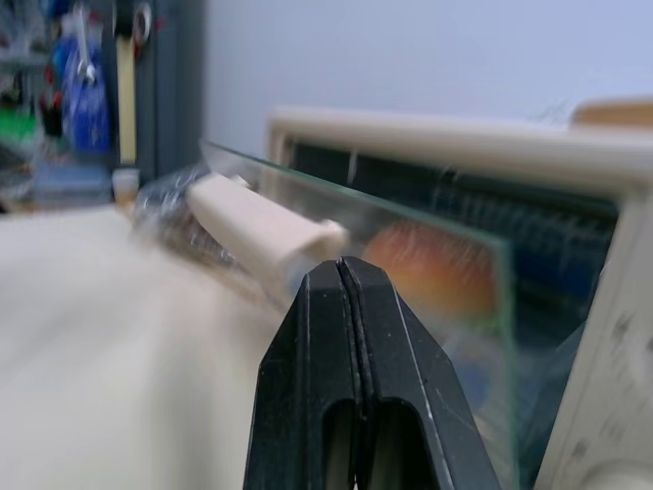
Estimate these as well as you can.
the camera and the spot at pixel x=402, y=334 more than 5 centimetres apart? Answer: Yes.
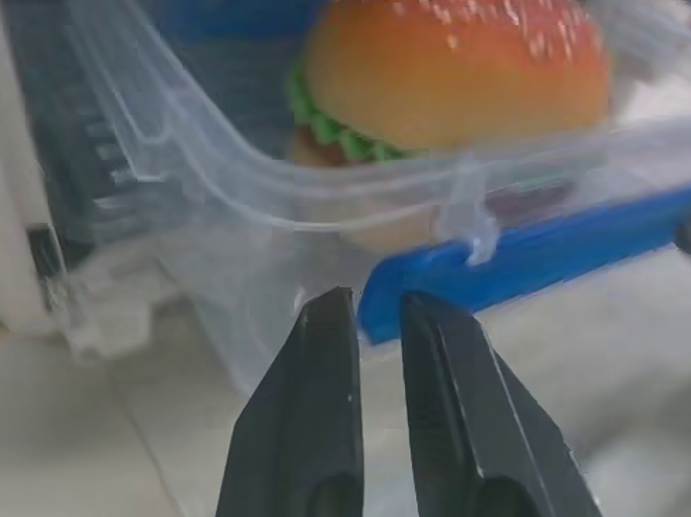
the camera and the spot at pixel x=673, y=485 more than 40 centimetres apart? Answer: No.
